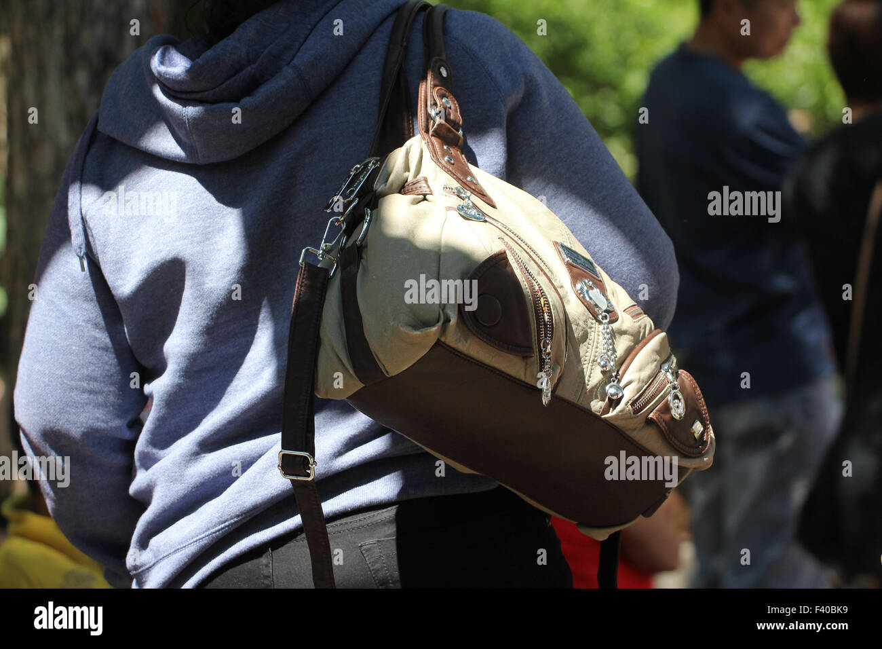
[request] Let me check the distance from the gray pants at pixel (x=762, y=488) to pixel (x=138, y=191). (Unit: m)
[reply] approximately 1.396 metres
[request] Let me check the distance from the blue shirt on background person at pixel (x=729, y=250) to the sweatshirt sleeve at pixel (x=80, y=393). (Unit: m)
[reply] approximately 1.307 metres
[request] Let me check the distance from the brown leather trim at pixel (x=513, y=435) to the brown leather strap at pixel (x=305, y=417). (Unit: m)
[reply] approximately 0.178 metres
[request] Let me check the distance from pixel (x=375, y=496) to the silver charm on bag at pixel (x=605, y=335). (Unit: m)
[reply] approximately 0.242 metres
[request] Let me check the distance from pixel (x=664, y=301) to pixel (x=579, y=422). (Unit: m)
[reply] approximately 0.196 metres
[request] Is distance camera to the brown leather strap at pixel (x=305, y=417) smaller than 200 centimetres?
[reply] yes
